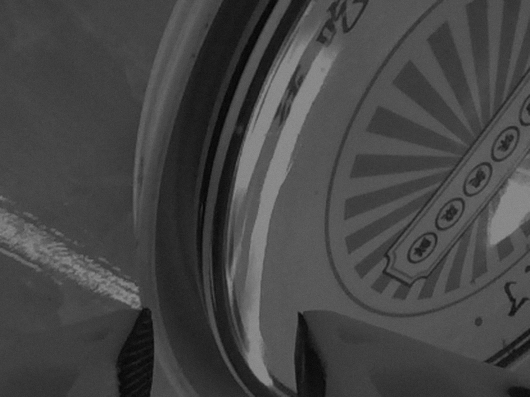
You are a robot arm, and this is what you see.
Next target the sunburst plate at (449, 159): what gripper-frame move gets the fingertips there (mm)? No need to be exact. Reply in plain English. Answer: Looks like 62 mm to the right, 1 mm up and 52 mm forward.
